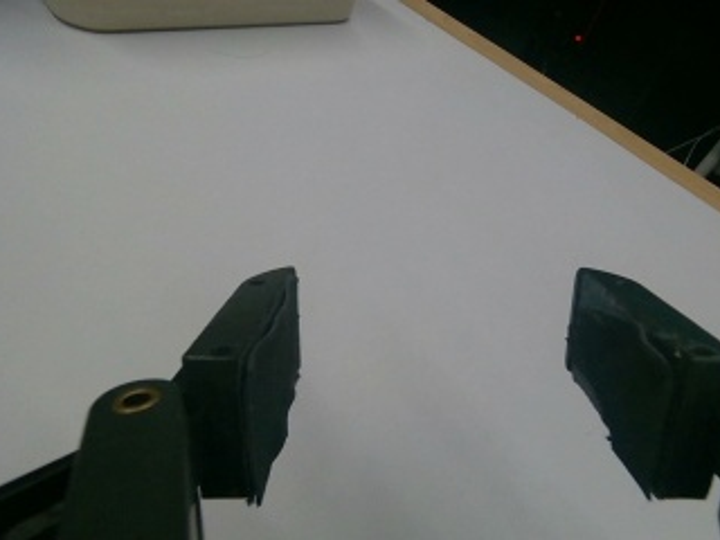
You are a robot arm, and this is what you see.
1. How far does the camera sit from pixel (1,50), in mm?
307 mm
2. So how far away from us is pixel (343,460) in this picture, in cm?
17.6 cm
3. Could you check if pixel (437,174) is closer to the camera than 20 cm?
no
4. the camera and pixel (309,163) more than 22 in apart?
no
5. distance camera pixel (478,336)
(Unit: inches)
9.0 in
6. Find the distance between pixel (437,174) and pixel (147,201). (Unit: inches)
6.8 in
